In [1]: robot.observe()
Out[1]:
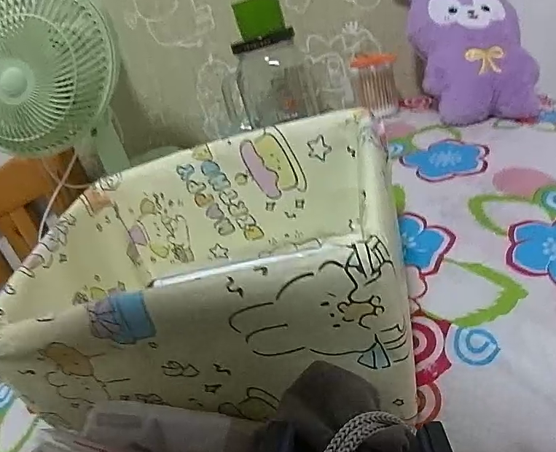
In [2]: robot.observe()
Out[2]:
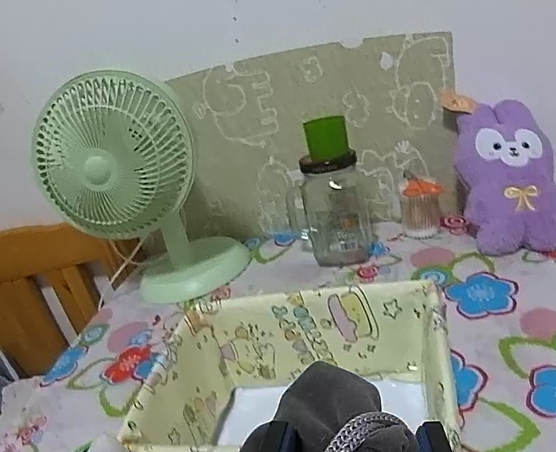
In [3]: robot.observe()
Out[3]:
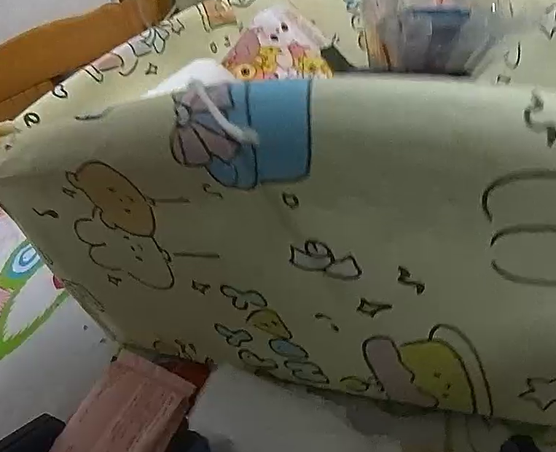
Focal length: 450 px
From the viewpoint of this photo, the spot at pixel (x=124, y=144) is eight centimetres away.
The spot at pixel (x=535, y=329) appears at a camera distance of eight centimetres.
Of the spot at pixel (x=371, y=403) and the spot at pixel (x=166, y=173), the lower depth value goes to the spot at pixel (x=166, y=173).
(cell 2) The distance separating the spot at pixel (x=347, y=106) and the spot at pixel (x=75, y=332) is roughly seventy-four centimetres.
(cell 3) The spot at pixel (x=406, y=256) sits eight centimetres from the camera.
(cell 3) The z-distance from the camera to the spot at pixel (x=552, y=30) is sixteen centimetres.
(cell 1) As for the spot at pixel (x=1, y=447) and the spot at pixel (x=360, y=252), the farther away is the spot at pixel (x=1, y=447).
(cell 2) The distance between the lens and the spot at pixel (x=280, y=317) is thirty-four centimetres.
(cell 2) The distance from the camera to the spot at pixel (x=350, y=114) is sixty-five centimetres.
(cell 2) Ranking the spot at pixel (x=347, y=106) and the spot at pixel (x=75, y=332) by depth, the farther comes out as the spot at pixel (x=75, y=332).
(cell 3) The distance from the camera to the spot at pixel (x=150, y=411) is fourteen centimetres.
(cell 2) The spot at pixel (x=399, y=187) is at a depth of sixty-seven centimetres.
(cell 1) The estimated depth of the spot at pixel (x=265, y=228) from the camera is thirty centimetres.
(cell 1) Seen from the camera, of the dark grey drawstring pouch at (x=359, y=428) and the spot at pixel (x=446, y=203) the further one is the spot at pixel (x=446, y=203).
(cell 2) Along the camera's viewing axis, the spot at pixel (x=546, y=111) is fifty-seven centimetres out.
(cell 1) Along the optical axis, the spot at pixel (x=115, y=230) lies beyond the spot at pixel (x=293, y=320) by sixteen centimetres.
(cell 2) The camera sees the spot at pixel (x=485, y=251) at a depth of fifty-two centimetres.
